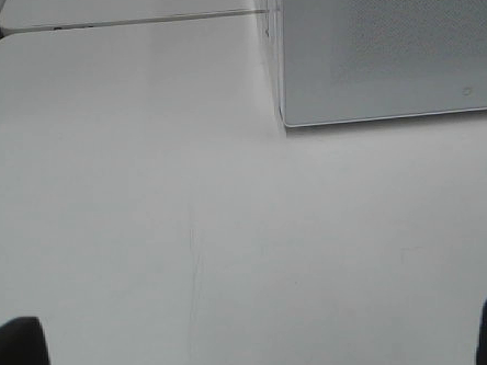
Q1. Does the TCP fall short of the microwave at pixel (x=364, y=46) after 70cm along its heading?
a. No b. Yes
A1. a. No

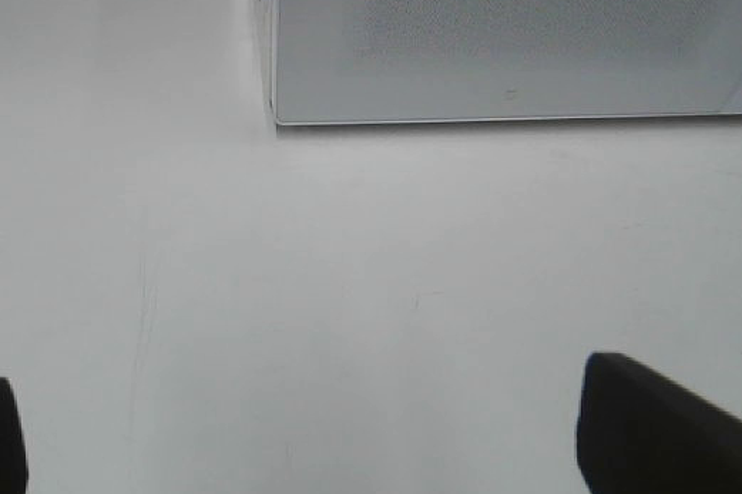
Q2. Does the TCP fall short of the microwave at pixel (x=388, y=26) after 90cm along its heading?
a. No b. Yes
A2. a. No

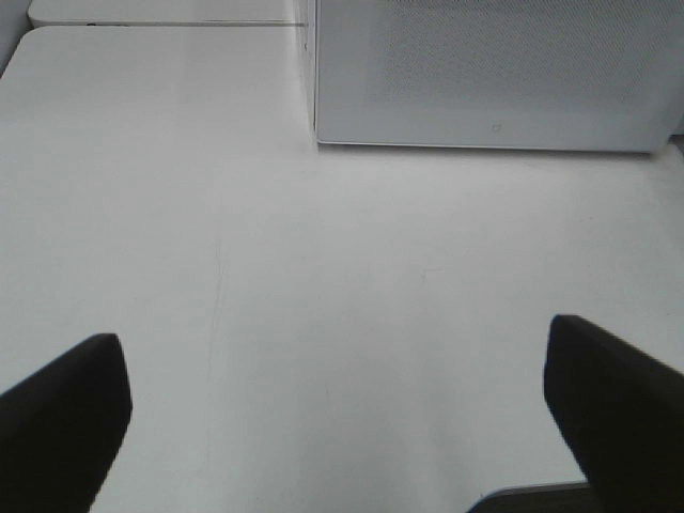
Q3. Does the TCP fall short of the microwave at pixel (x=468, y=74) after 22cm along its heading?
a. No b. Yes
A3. b. Yes

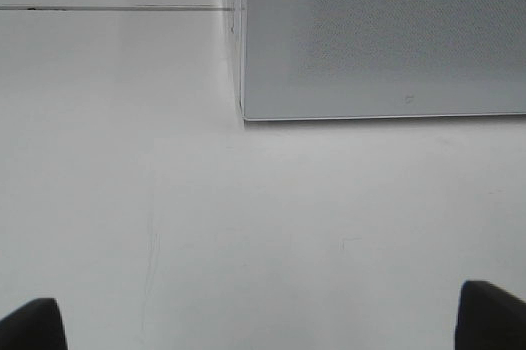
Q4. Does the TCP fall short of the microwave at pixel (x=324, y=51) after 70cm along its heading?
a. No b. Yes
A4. a. No

